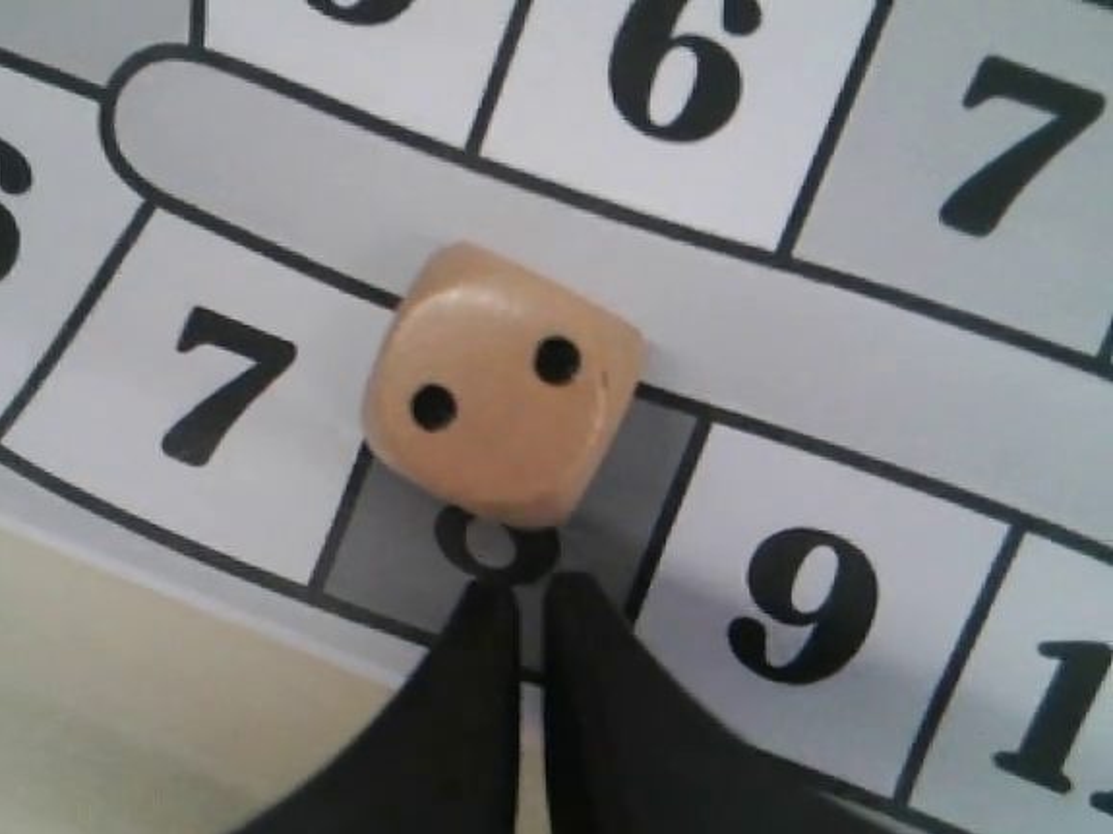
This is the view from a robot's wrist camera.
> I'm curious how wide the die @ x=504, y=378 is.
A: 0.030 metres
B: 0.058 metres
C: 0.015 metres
A
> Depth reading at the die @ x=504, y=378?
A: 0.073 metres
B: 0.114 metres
B
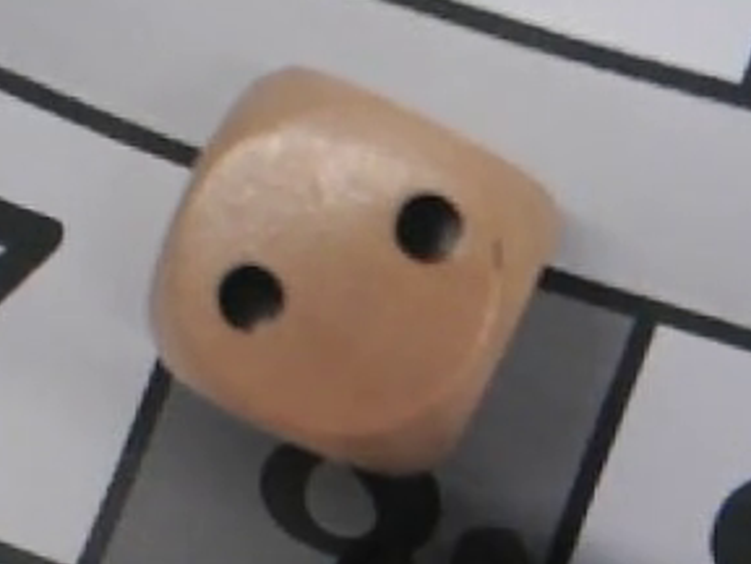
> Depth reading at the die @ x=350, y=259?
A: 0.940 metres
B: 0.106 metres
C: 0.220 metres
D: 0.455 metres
B
